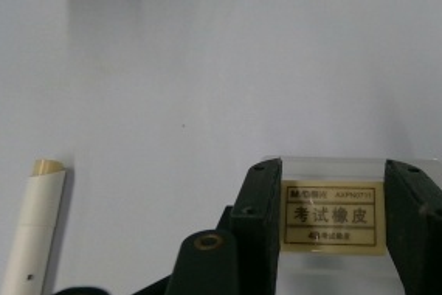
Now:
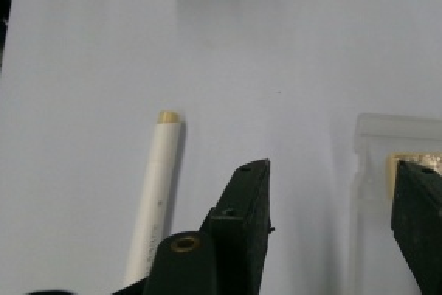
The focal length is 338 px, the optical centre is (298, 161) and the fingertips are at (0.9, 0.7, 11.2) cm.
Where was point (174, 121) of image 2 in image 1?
[54, 171]
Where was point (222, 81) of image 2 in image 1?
[117, 116]
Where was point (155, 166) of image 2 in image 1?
[26, 232]
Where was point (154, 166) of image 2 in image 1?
[24, 232]
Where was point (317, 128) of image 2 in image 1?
[226, 171]
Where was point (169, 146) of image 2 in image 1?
[47, 204]
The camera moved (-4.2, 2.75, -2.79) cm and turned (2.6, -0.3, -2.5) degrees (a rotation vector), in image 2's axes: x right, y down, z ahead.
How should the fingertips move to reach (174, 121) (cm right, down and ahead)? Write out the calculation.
In image 1: (54, 171)
Lens distortion: small
With the camera's turn undone = (54, 171) rotated by (-2.6, 0.3, 2.5) degrees = (56, 176)
Shift in x = 56 - 174 = -118 px
Pixels from centre = 56 - 298 = -242 px
Depth = (focal length · move right - pixels from centre · move ahead) / shift = (338 · (-4.2) - (-242) · (-2.79)) / (-118) = (-1419.6 - 675.18) / (-118) = -2094.78 / (-118) = 17.8 cm
Right of the camera = (x - centre x) · depth / focal length = (174 - 298) · 17.8 / 338 = -6.5 cm
Down from the camera = (y - centre y) · depth / focal length = (121 - 161) · 17.8 / 338 = -2.1 cm
From the fingertips = (right, down, depth) - fingertips = (-6.5, -2.1, 17.8) - (0.9, 0.7, 11.2) = (-7.4, -2.8, 6.6) cm
Between the fingers? no
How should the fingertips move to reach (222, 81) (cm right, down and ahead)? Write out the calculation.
In image 1: (117, 116)
Lens distortion: small
With the camera's turn undone = (117, 116) rotated by (-2.6, 0.3, 2.5) degrees = (122, 124)
Shift in x = 122 - 222 = -100 px
Pixels from centre = 122 - 298 = -176 px
Depth = (focal length · move right - pixels from centre · move ahead) / shift = (338 · (-4.2) - (-176) · (-2.79)) / (-100) = (-1419.6 - 491.04) / (-100) = -1910.64 / (-100) = 19.1 cm
Right of the camera = (x - centre x) · depth / focal length = (222 - 298) · 19.1 / 338 = -4.3 cm
Down from the camera = (y - centre y) · depth / focal length = (81 - 161) · 19.1 / 338 = -4.5 cm
From the fingertips = (right, down, depth) - fingertips = (-4.3, -4.5, 19.1) - (0.9, 0.7, 11.2) = (-5.2, -5.2, 7.9) cm
Between the fingers? no
